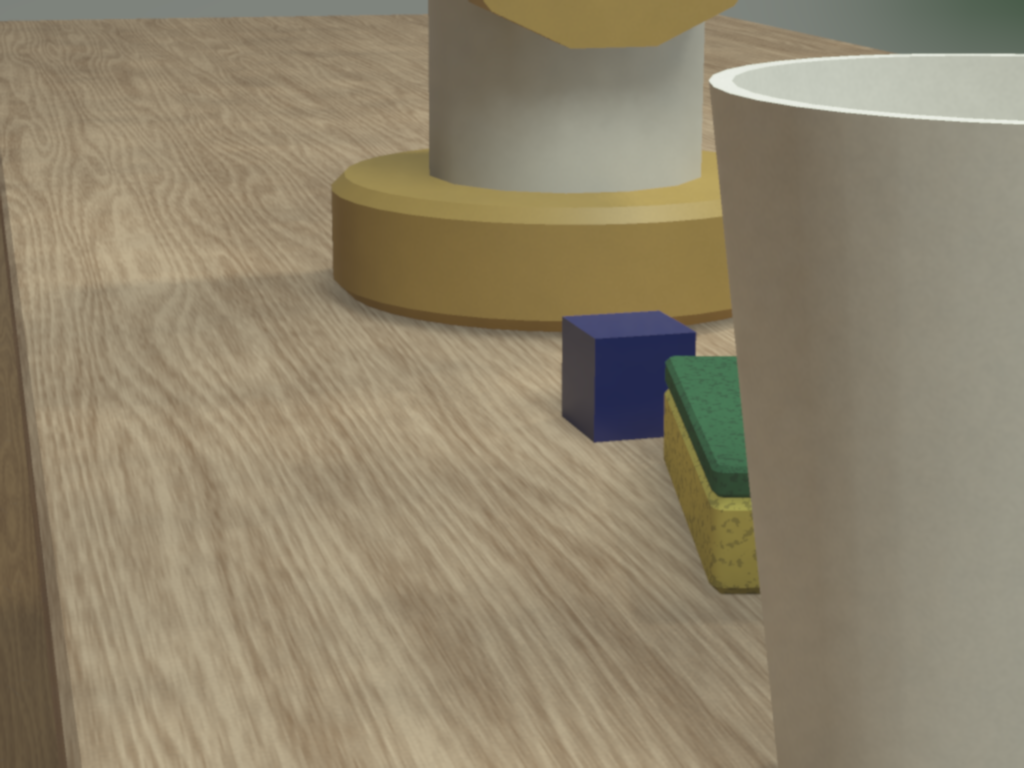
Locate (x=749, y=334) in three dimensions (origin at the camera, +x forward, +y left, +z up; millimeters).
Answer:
(275, -31, 6)

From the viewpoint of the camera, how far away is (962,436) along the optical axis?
25.1cm

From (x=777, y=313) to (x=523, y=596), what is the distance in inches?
5.26

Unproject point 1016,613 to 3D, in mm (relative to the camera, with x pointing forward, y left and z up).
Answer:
(257, -61, -28)

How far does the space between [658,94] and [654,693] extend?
11.74 inches

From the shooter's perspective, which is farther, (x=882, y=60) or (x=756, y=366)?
(x=882, y=60)

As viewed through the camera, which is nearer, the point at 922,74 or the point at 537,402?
the point at 922,74

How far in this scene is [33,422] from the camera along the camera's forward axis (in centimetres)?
50.5

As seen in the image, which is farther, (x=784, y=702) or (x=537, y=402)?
(x=537, y=402)

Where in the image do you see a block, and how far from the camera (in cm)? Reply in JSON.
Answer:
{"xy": [619, 372], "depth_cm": 48.4}

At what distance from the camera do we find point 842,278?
25.3 centimetres

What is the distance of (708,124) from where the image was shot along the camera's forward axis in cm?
105.5

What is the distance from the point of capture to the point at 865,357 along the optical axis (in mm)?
255

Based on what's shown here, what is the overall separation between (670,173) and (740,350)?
0.341 m

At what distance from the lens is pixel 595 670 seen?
0.351 metres

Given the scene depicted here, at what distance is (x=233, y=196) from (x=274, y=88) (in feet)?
1.279

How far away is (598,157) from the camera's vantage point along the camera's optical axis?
60.4 centimetres

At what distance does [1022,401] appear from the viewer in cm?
24.7
